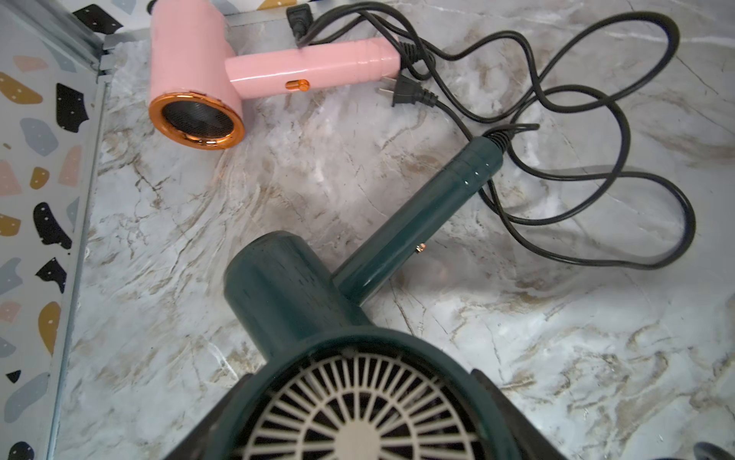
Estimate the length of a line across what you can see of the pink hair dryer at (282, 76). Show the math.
Actual size ≈ 21.1 cm
Edge pixels: (150, 74), (390, 78)
Apparent size = √((390 - 150)² + (78 - 74)²) = 240 px
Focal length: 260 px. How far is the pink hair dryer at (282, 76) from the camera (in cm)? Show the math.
Depth = focal length × actual size / apparent size = 260 × 21.1 / 240 = 22.9 cm
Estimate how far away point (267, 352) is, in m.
0.172
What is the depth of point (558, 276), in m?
0.218
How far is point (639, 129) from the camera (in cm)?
23.3
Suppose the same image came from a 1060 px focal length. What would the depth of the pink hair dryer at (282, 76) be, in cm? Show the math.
Depth = focal length × actual size / apparent size = 1060 × 21.1 / 240 = 93.2 cm
